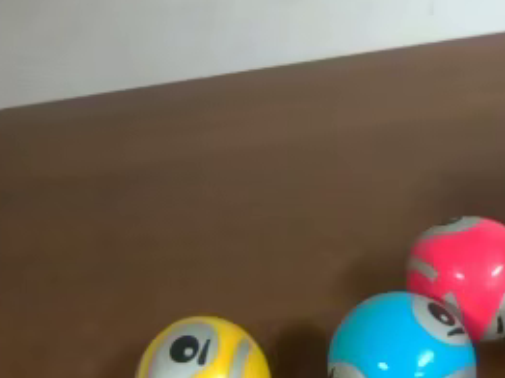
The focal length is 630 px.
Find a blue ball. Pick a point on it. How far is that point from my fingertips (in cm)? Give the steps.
Where the fingertips would meet: pixel (244, 369), depth ≈ 9.5 cm
Blue ball: pixel (399, 367), depth ≈ 23.3 cm
Ahead = object depth - fingertip depth = 23.3 - 9.5 = 13.8 cm
Right of the fingertips ≈ 5.6 cm
Down from the fingertips ≈ 4.8 cm
Straight-line distance = sqrt(ahead^2 + right^2 + down^2) = sqrt(13.8^2 + 5.6^2 + 4.8^2) = 15.6 cm
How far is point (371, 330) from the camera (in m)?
0.24
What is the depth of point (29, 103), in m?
0.66
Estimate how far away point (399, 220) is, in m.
0.39
